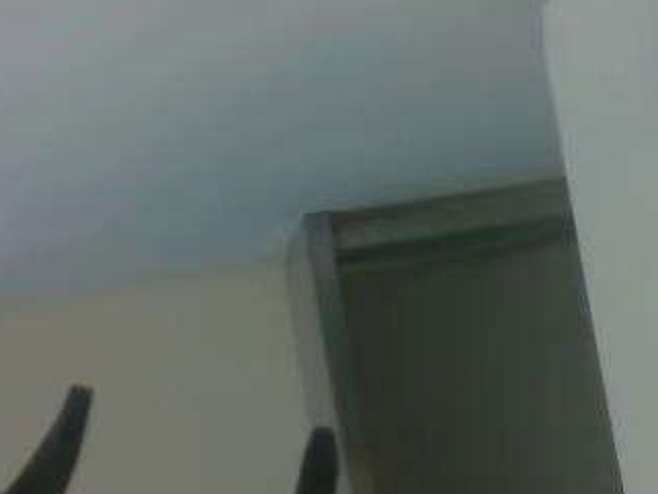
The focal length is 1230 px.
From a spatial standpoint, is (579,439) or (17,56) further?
(579,439)

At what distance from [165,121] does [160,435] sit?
0.569 m

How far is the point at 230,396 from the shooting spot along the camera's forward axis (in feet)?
4.443

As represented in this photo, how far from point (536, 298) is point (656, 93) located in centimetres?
65.0

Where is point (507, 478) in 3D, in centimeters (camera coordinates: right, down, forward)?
(18.0, 23.4, 123.9)

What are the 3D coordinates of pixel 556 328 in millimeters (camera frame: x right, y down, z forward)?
(237, 85, 1276)

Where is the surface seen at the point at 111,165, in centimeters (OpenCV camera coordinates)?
(-16.0, -6.1, 92.4)

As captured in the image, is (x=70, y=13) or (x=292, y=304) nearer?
(x=70, y=13)

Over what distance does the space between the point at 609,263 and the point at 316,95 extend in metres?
0.242

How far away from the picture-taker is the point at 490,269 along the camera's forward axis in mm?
1286

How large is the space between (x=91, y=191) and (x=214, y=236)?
0.229 m

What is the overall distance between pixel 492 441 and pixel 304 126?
46.9 cm

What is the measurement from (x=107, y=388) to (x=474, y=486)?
410mm

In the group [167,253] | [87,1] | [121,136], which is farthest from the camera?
[167,253]

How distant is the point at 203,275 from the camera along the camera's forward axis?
4.530 ft

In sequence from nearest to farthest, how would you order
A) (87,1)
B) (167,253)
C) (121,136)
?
(87,1) → (121,136) → (167,253)

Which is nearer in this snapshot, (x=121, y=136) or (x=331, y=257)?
(x=121, y=136)

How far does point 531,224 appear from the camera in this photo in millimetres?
1299

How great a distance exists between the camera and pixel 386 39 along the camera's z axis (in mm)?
792

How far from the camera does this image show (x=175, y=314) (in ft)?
4.498

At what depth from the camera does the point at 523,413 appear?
1.255m

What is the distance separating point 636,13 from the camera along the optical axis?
66.5 cm

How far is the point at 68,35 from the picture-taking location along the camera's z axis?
2.263 feet
